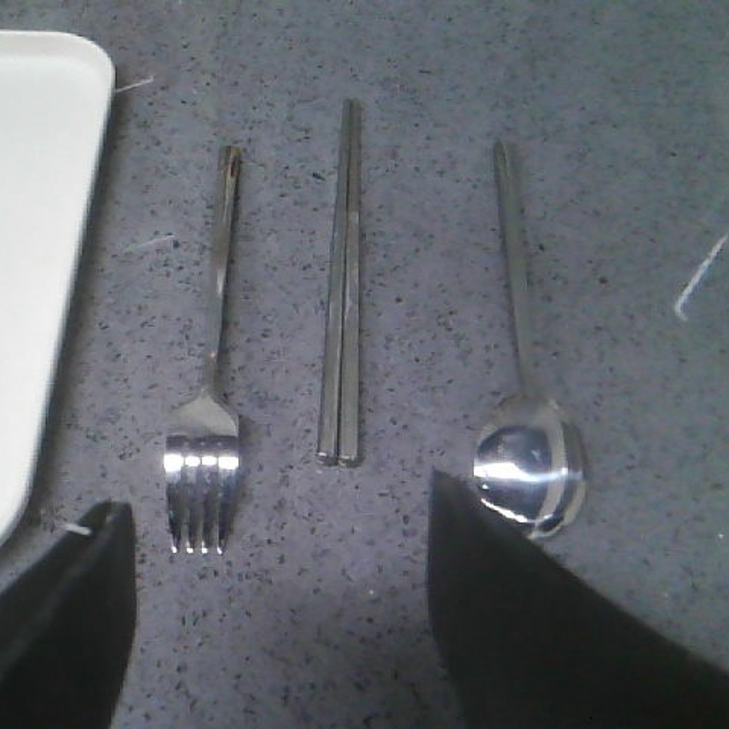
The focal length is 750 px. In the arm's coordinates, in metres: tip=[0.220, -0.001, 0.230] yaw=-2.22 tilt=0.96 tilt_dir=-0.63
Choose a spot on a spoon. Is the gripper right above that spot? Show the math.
Spoon: at (527, 467)
Where the gripper would land: (306, 697)
Offset right in the picture ≈ 0.079 m
Offset up in the picture ≈ 0.070 m
Picture right, in the arm's axes = (cos(yaw), sin(yaw)) = (cos(-2.22), sin(-2.22)) = (-0.605, -0.797)
Picture up, in the arm's axes = (-sin(yaw), cos(yaw)) = (0.797, -0.605)
Move = offset right * picture right + offset up * picture up = 0.079 * (-0.605, -0.797) + 0.070 * (0.797, -0.605) = (0.008, -0.105) m
New position = tip + move = (0.220, -0.001) + (0.008, -0.105) = (0.228, -0.106) m
Length of the move = sqrt(0.008^2 + (-0.105)^2) = 0.105 m
Lined up (within 0.02 m)? 0.105 >= 0.02, so no
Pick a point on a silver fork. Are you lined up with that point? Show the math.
Silver fork: at (201, 462)
Where the gripper would land: (306, 697)
Offset right in the picture ≈ -0.032 m
Offset up in the picture ≈ 0.072 m
Picture right, in the arm's axes = (cos(yaw), sin(yaw)) = (cos(-2.22), sin(-2.22)) = (-0.605, -0.797)
Picture up, in the arm's axes = (-sin(yaw), cos(yaw)) = (0.797, -0.605)
Move = offset right * picture right + offset up * picture up = -0.032 * (-0.605, -0.797) + 0.072 * (0.797, -0.605) = (0.077, -0.018) m
New position = tip + move = (0.220, -0.001) + (0.077, -0.018) = (0.297, -0.019) m
Length of the move = sqrt(0.077^2 + (-0.018)^2) = 0.079 m
Lined up (within 0.02 m)? 0.079 >= 0.02, so no
